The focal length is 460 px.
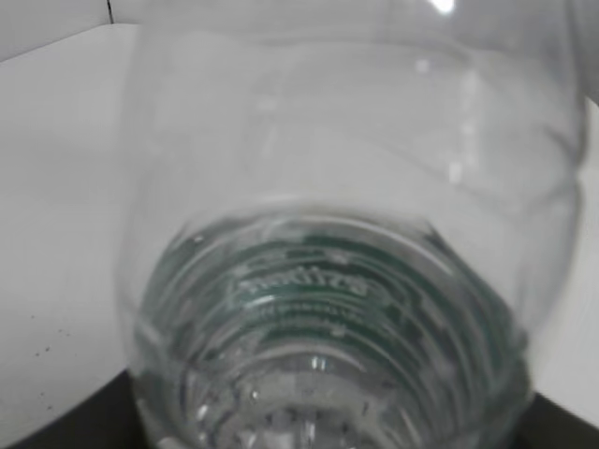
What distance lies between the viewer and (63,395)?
0.161m

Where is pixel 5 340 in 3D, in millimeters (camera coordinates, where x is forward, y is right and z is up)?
(180, -114, -51)

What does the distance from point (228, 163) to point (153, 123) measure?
0.084 meters

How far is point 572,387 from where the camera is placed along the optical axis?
0.170 m

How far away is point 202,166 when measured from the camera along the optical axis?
30.3 centimetres

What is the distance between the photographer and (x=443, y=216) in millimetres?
268

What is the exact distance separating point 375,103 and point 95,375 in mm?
309

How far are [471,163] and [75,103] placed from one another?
12.56 inches

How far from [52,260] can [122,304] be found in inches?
1.89

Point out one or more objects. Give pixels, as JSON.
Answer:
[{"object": "bottle", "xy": [346, 282]}]

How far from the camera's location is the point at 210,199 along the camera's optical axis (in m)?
0.271

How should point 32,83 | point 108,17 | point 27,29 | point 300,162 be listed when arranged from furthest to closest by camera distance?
1. point 108,17
2. point 27,29
3. point 32,83
4. point 300,162

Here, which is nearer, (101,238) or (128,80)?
(101,238)

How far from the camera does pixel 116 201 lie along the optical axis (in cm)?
26.6

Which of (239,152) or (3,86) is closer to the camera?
(239,152)

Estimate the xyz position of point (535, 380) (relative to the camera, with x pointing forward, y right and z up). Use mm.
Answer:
(173, 88, -64)

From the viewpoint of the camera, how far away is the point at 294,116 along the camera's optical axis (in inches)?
14.64

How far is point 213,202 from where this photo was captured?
270 mm
